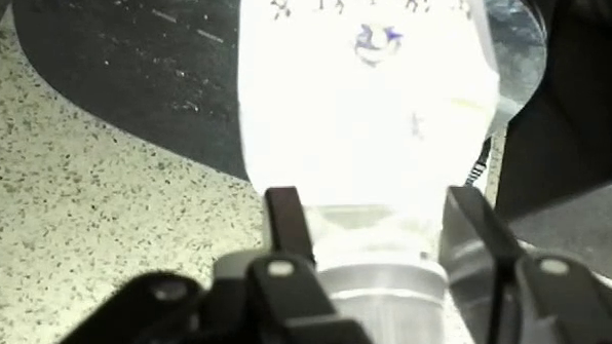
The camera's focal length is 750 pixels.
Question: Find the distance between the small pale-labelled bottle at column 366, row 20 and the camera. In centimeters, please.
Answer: 17.1 cm.

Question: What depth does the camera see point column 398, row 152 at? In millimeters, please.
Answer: 165 mm.

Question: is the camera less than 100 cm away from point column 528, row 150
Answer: Yes.

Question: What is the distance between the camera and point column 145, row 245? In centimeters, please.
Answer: 49.6 cm.

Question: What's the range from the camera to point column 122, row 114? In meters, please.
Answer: 0.464 m.

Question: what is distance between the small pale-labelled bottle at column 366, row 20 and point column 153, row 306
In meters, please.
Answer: 0.088 m.

